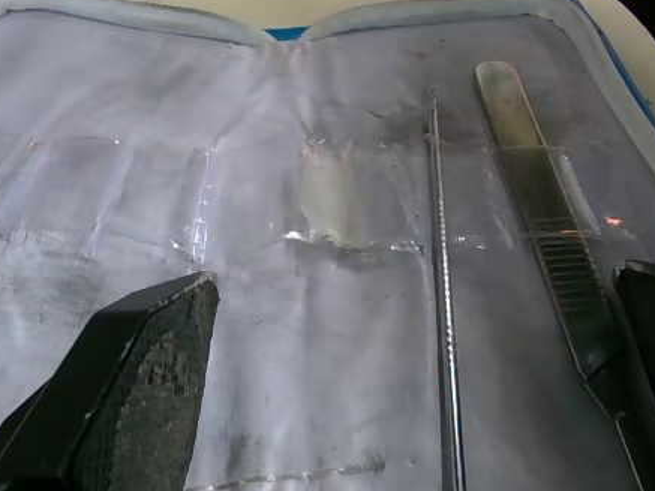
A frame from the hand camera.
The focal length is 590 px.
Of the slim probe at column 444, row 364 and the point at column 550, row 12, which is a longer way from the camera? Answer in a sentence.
The more distant is the point at column 550, row 12.
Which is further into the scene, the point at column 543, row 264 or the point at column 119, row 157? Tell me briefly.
The point at column 119, row 157, I'd say.
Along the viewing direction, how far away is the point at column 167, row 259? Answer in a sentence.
Its depth is about 4 in.
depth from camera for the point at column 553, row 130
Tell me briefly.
Estimated at 5 in.
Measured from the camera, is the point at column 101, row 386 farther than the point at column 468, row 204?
no
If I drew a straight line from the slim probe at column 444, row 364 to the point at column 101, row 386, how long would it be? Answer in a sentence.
They're about 2 in apart.
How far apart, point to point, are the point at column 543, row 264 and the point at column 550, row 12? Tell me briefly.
4 in
